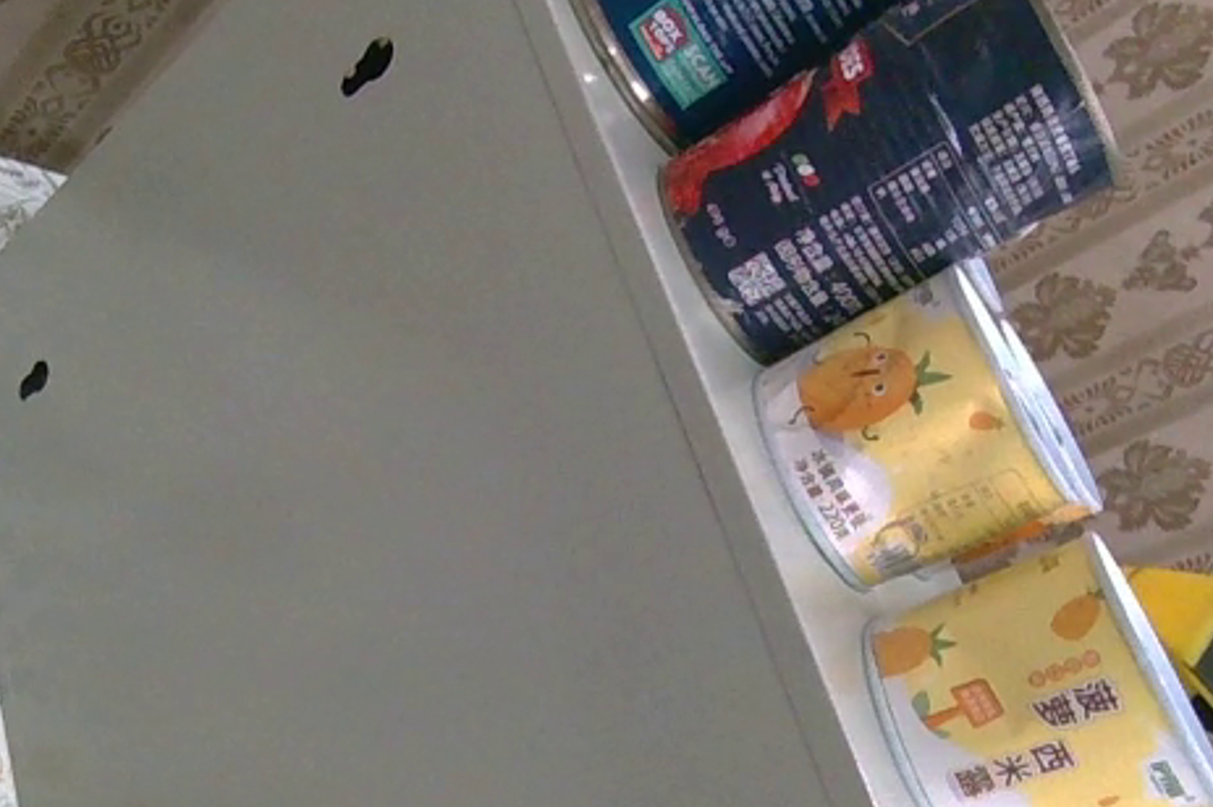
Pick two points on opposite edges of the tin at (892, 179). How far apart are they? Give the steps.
True span ≈ 6.3 cm
Endpoints: (829, 66), (941, 267)
Span in pixels = √((941 - 829)² + (267 - 66)²) = 230 px
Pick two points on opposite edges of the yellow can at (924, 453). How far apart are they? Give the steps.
True span ≈ 7.0 cm
Endpoints: (858, 321), (972, 548)
Span in pixels = √((972 - 858)² + (548 - 321)²) = 254 px
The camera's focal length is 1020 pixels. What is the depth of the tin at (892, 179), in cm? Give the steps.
Distance = focal length · true span / span in pixels = 1020 · 6.3 / 230 = 27.9 cm
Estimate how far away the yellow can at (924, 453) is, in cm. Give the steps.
Distance = focal length · true span / span in pixels = 1020 · 7.0 / 254 = 28.1 cm
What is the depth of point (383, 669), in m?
0.319
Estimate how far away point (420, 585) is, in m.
0.312
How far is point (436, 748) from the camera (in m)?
0.305
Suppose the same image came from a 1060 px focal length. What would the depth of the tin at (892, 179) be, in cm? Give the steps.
Distance = focal length · true span / span in pixels = 1060 · 6.3 / 230 = 29.0 cm
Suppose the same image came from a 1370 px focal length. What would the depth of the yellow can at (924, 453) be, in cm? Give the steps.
Distance = focal length · true span / span in pixels = 1370 · 7.0 / 254 = 37.8 cm
